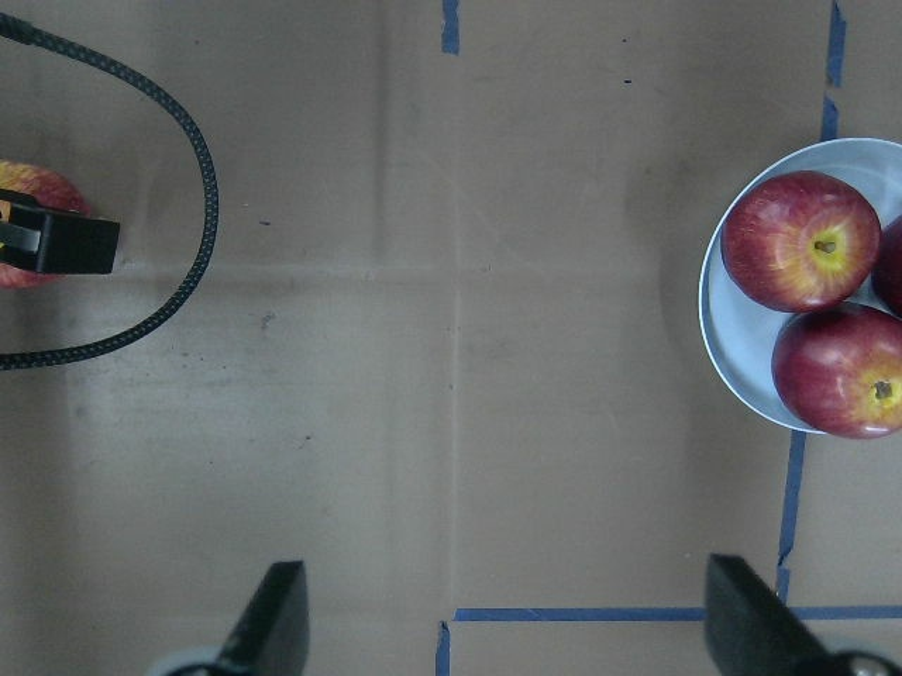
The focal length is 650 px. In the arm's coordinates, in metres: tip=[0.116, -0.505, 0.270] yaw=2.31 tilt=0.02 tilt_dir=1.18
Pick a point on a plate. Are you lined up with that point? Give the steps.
Plate: at (740, 330)
Spot straight below the gripper: (471, 383)
Gap right in the image ≈ 0.171 m
Gap up in the image ≈ 0.032 m
Image right, in the arm's axes = (cos(yaw), sin(yaw)) = (cos(2.31), sin(2.31)) = (-0.674, 0.739)
Image up, in the arm's axes = (-sin(yaw), cos(yaw)) = (-0.739, -0.674)
Move = gap right × image right + gap up × image up = 0.171 × (-0.674, 0.739) + 0.032 × (-0.739, -0.674) = (-0.139, 0.105) m
Target = tip + move = (0.116, -0.505) + (-0.139, 0.105) = (-0.023, -0.400) m
Distance to move = √((-0.139)² + 0.105²) = 0.174 m
Lined up (within 0.02 m)? 0.174 ≥ 0.02, so no
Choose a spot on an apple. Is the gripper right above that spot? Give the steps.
Apple: at (799, 242)
Spot straight below the gripper: (471, 383)
Gap right in the image ≈ 0.173 m
Gap up in the image ≈ 0.084 m
Image right, in the arm's axes = (cos(yaw), sin(yaw)) = (cos(2.31), sin(2.31)) = (-0.674, 0.739)
Image up, in the arm's axes = (-sin(yaw), cos(yaw)) = (-0.739, -0.674)
Move = gap right × image right + gap up × image up = 0.173 × (-0.674, 0.739) + 0.084 × (-0.739, -0.674) = (-0.179, 0.071) m
Target = tip + move = (0.116, -0.505) + (-0.179, 0.071) = (-0.063, -0.434) m
Distance to move = √((-0.179)² + 0.071²) = 0.193 m
Lined up (within 0.02 m)? 0.193 ≥ 0.02, so no
